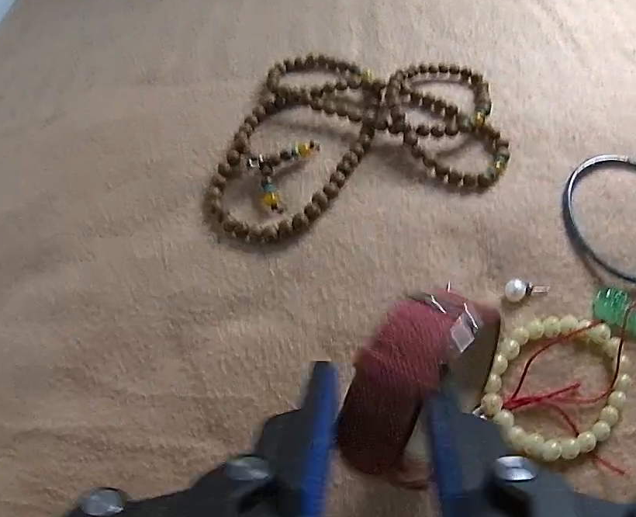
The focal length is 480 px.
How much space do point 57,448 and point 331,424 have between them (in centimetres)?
13.7

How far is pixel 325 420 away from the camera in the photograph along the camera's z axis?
89 mm

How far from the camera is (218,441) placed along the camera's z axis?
160 mm

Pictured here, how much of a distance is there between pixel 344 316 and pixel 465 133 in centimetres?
10.3

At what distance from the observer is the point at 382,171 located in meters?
0.207

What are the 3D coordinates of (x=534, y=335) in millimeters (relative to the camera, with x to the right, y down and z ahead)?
(80, 29, 164)

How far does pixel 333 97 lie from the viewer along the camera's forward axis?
0.750 feet

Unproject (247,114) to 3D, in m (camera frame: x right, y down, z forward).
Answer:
(-0.036, -0.071, 0.229)

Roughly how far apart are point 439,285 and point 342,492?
0.086 m

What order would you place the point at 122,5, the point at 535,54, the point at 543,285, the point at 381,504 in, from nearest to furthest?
the point at 381,504
the point at 543,285
the point at 535,54
the point at 122,5

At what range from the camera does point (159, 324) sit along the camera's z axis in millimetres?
182

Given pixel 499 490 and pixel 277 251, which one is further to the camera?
pixel 277 251

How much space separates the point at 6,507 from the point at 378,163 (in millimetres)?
225

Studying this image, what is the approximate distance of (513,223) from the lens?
189 millimetres

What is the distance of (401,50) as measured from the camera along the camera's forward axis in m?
0.247

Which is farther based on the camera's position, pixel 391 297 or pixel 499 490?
pixel 391 297

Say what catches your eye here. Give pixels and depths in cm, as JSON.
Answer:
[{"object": "red watch strap", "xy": [402, 379], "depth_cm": 9.8}]

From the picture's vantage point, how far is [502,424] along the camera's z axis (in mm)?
148
